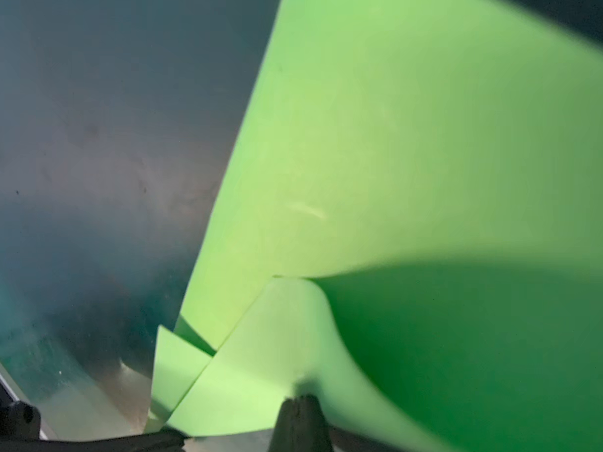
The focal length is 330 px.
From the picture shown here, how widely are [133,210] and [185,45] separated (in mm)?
58

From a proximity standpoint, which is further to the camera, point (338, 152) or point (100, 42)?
point (100, 42)

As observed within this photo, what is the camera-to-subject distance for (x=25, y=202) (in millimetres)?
164

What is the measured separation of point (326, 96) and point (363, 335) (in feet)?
0.160

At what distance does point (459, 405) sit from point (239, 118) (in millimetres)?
76

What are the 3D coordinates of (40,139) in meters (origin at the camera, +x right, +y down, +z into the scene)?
(-0.110, -0.034, 0.137)

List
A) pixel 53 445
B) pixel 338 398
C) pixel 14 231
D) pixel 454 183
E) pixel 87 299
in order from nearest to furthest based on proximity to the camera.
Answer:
pixel 454 183
pixel 338 398
pixel 53 445
pixel 87 299
pixel 14 231

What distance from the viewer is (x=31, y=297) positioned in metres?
0.200

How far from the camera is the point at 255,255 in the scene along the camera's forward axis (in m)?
0.088

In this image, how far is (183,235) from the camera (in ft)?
0.345

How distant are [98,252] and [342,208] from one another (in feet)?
0.388

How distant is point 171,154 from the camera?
3.85 inches

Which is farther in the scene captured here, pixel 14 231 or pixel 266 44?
pixel 14 231

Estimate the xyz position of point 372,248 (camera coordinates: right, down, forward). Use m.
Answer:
(0.014, 0.004, 0.069)

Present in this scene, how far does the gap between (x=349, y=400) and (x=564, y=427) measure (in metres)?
0.042

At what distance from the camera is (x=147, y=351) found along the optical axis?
0.455 ft

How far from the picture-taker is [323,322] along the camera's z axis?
3.18 inches

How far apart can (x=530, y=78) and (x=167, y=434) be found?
152 mm

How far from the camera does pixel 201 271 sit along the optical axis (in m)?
0.104

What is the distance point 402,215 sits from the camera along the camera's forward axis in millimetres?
63

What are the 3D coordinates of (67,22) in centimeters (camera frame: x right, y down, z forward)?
(-7.6, -6.2, 10.6)

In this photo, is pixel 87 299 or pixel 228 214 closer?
pixel 228 214

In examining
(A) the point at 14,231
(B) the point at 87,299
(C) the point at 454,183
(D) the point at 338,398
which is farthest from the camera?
(A) the point at 14,231
